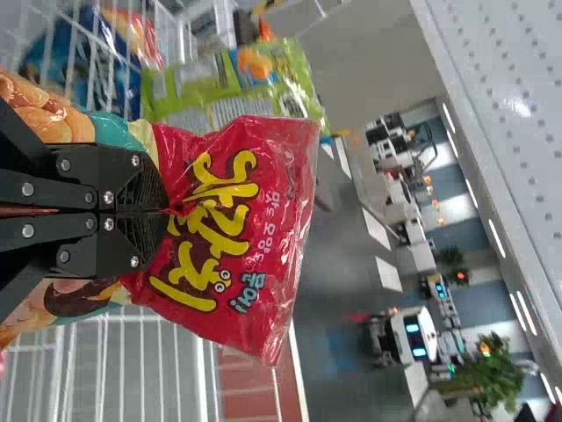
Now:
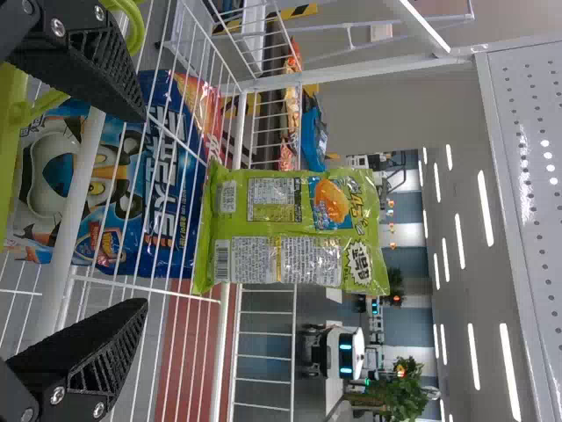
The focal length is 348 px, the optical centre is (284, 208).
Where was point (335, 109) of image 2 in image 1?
[330, 83]
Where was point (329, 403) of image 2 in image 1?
[415, 393]
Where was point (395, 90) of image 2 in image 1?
[381, 45]
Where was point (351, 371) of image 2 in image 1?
[425, 352]
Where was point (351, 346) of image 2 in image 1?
[419, 327]
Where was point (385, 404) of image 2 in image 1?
[476, 386]
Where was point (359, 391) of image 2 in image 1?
[445, 378]
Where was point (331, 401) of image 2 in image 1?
[416, 391]
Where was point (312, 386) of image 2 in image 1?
[390, 380]
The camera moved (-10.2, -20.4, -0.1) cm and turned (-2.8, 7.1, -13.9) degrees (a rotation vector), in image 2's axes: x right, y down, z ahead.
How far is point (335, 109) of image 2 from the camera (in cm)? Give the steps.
Match in image 1: (330, 83)
Lens distortion: small
With the camera's turn undone = (330, 83) rotated by (2.8, -7.1, 13.9) degrees = (318, 75)
Shift in y = 75 - 109 = -34 px
Pixels from centre = 75 - 208 = -133 px
Depth = (focal length * move down - pixels from centre * move ahead) / shift = (348 * (-20.4) - (-133) * (-0.1)) / (-34) = (-7099.2 - 13.3) / (-34) = -7112.5 / (-34) = 209.2 cm
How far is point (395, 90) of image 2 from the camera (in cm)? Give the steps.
Match in image 1: (381, 45)
Lens distortion: small
With the camera's turn undone = (381, 45) rotated by (2.8, -7.1, 13.9) degrees = (375, 53)
Shift in y = 53 - 90 = -37 px
Pixels from centre = 53 - 208 = -155 px
Depth = (focal length * move down - pixels from centre * move ahead) / shift = (348 * (-20.4) - (-155) * (-0.1)) / (-37) = (-7099.2 - 15.5) / (-37) = -7114.7 / (-37) = 192.3 cm
